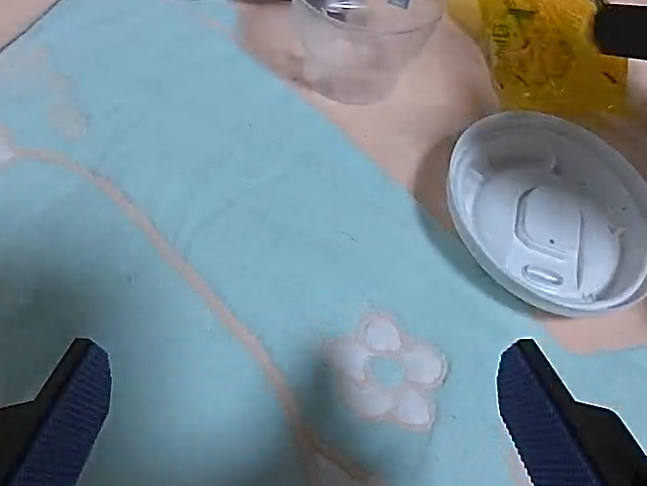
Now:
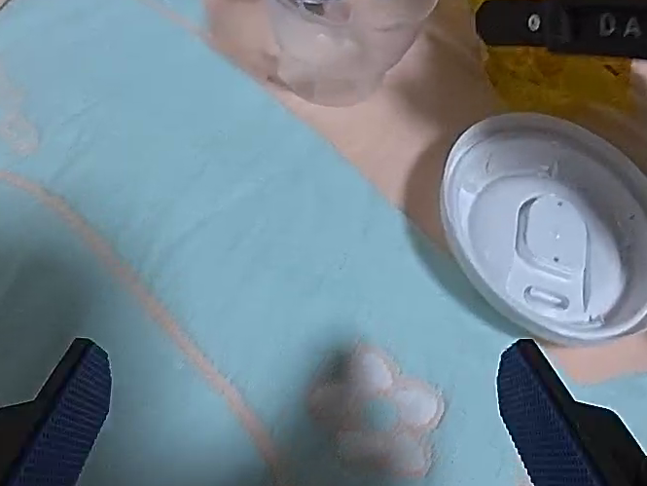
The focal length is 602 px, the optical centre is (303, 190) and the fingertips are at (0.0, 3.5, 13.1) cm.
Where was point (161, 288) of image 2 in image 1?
[194, 257]
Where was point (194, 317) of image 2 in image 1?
[224, 282]
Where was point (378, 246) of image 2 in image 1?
[390, 226]
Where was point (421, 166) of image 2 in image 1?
[430, 157]
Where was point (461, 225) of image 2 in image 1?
[466, 209]
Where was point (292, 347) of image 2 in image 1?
[310, 311]
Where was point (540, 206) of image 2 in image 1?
[538, 195]
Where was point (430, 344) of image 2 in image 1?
[436, 312]
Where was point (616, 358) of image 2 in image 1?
[605, 332]
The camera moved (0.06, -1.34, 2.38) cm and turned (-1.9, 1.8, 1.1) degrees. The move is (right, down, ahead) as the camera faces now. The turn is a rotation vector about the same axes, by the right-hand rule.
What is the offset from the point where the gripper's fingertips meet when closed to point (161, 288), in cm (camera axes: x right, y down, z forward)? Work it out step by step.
Same point in image 1: (194, 257)
Lens distortion: small
With the camera's turn undone = (194, 257) rotated by (1.9, -1.8, -1.1) degrees = (176, 239)
Parallax in y = 239 - 288 = -49 px
Pixels from centre = 239 - 190 = 49 px
Depth = (focal length · move down - pixels from centre · move ahead) / parallax = (602 · (-1.34) - 49 · 2.38) / (-49) = (-806.68 - 116.62) / (-49) = -923.3 / (-49) = 18.8 cm
Right of the camera ≈ -4.6 cm
Down from the camera ≈ 3.2 cm
Offset = (right, down, depth) - fingertips = (-4.6, 3.2, 18.8) - (0.0, 3.5, 13.1) = (-4.6, -0.3, 5.7) cm
Between the fingers? no
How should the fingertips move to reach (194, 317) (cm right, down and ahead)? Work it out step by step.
Same point in image 1: (224, 282)
Lens distortion: small
With the camera's turn undone = (224, 282) rotated by (1.9, -1.8, -1.1) degrees = (207, 264)
Parallax in y = 264 - 317 = -53 px
Pixels from centre = 264 - 190 = 74 px
Depth = (focal length · move down - pixels from centre · move ahead) / parallax = (602 · (-1.34) - 74 · 2.38) / (-53) = (-806.68 - 176.12) / (-53) = -982.8 / (-53) = 18.5 cm
Right of the camera ≈ -3.5 cm
Down from the camera ≈ 4.0 cm
Offset = (right, down, depth) - fingertips = (-3.5, 4.0, 18.5) - (0.0, 3.5, 13.1) = (-3.5, 0.5, 5.4) cm
Between the fingers? no
